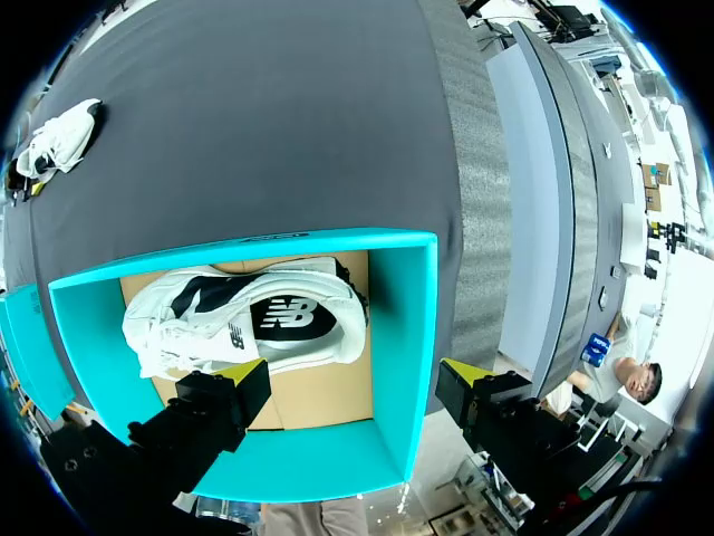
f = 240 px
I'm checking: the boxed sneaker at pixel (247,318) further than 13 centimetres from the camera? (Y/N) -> Y
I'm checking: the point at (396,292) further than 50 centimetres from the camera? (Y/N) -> N
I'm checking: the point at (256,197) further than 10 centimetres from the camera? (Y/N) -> Y
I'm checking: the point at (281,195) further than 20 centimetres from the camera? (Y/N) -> Y
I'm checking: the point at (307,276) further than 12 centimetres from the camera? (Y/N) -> Y
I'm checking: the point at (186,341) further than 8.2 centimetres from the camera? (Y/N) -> Y
